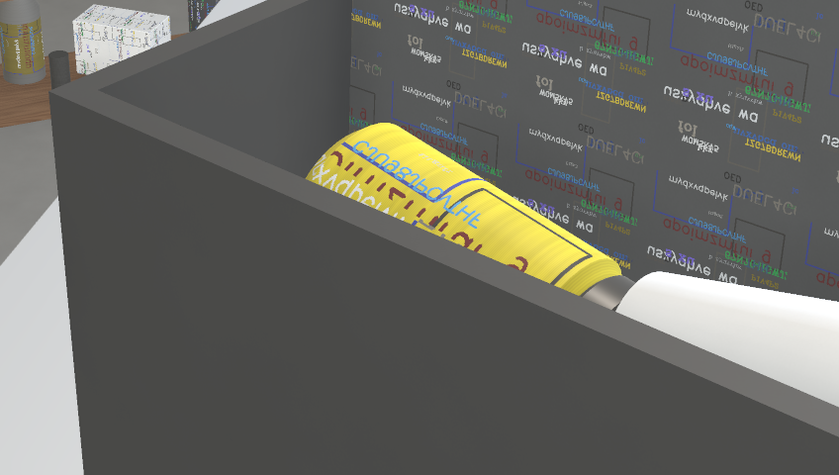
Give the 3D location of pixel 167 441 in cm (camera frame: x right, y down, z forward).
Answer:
(-9.8, 7.9, 72.9)

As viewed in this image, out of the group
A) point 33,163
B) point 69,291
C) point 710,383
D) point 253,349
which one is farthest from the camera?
point 33,163

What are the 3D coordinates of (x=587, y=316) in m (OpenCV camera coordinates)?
(0.050, 0.024, 0.563)

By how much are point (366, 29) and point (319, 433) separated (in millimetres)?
191

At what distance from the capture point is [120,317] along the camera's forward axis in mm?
717

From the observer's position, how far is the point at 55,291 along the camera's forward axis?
98.7 centimetres

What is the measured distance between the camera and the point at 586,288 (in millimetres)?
647

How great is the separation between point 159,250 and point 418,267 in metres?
0.129

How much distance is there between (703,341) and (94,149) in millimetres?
234

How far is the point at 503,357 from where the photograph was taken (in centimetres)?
58.7

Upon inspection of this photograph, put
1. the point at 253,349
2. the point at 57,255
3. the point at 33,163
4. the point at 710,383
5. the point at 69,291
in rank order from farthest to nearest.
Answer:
the point at 33,163 → the point at 57,255 → the point at 69,291 → the point at 253,349 → the point at 710,383

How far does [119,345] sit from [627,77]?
0.220 m

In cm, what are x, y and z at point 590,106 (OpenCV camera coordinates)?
(6.5, -5.0, 71.2)

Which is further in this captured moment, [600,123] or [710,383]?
[600,123]

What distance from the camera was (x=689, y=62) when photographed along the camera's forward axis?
0.676 metres

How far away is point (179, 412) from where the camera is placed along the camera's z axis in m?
0.716

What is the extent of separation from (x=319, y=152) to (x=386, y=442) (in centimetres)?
20.2

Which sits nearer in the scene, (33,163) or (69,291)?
(69,291)

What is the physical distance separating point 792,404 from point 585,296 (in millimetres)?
129

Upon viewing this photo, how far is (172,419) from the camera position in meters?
0.720

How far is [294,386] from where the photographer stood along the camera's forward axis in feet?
2.173

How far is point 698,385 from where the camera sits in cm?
53.8

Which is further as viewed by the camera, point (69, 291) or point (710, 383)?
point (69, 291)
